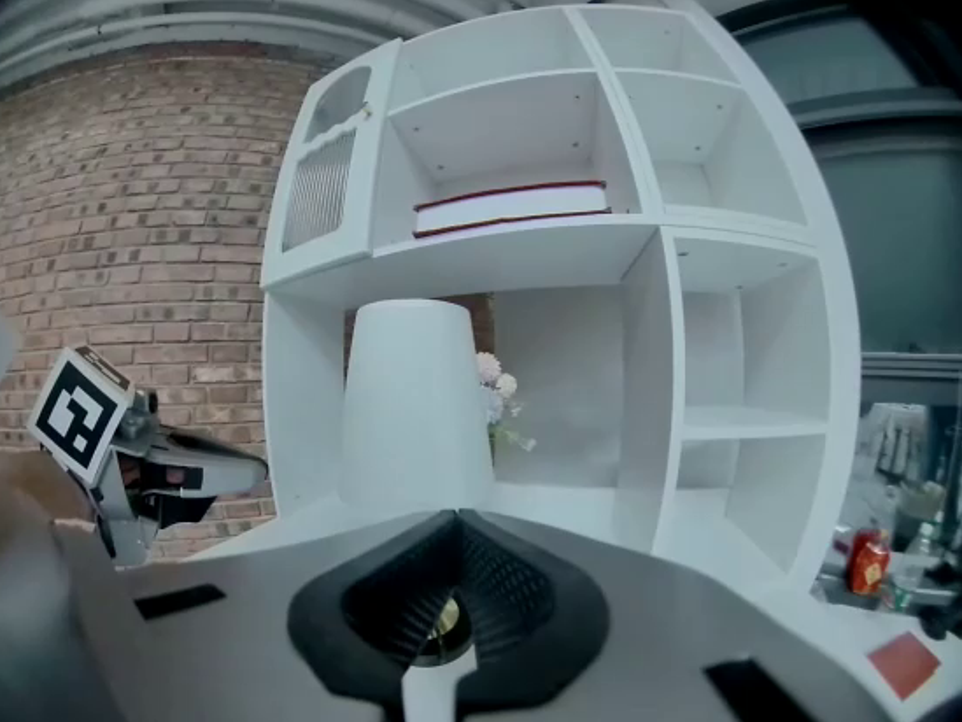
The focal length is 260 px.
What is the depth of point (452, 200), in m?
0.326
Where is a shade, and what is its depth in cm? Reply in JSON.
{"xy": [410, 403], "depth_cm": 18.8}
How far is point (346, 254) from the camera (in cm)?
37.0
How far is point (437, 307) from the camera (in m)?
0.205
